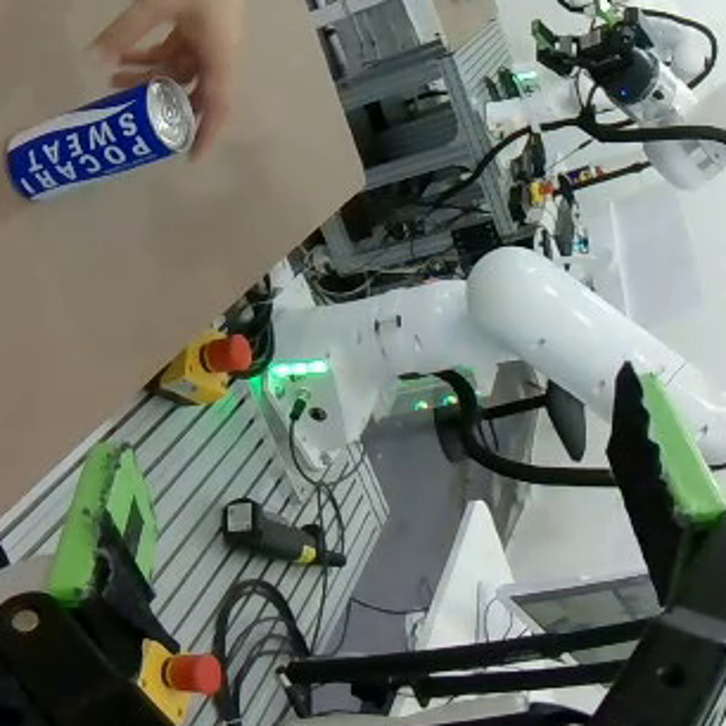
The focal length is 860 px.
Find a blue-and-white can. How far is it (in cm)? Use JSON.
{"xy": [143, 124], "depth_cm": 53.1}
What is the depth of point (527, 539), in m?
3.840
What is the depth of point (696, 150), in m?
1.051
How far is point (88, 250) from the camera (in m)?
0.642
